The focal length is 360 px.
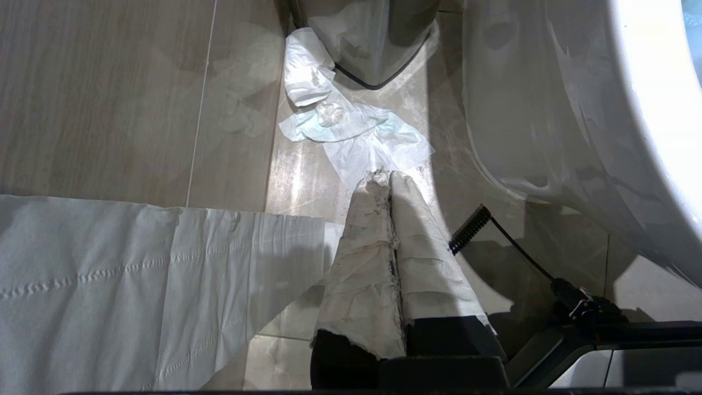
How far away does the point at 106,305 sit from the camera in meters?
0.120

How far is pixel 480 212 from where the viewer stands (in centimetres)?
65.1

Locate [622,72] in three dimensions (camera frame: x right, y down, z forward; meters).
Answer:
(0.169, -0.082, 0.225)

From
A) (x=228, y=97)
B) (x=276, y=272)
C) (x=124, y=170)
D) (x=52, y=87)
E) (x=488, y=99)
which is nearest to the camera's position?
(x=52, y=87)

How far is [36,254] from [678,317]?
0.874 metres

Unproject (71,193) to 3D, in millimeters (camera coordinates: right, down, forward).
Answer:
(-168, -5, 213)

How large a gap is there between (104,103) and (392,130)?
0.482m

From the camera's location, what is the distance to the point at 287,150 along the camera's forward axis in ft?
2.128

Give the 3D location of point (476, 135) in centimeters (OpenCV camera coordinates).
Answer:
(22.2, -11.8, 64.3)

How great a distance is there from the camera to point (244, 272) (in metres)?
0.256

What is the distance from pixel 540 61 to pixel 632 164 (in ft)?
0.569

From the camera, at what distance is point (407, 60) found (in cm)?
65.1

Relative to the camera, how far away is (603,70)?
0.786 ft

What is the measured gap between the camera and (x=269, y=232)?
12.50 inches

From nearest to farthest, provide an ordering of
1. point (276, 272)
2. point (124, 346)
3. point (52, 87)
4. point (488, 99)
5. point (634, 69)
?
point (124, 346) < point (52, 87) < point (634, 69) < point (276, 272) < point (488, 99)

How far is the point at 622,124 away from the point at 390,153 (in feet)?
1.404

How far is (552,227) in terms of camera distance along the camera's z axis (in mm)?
655

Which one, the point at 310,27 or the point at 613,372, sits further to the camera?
the point at 310,27

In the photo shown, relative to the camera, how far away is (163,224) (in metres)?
0.149

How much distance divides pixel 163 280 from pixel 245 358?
21.48 inches

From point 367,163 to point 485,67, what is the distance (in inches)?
9.84

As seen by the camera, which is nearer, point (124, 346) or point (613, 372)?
point (124, 346)

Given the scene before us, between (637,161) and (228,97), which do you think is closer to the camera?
(637,161)
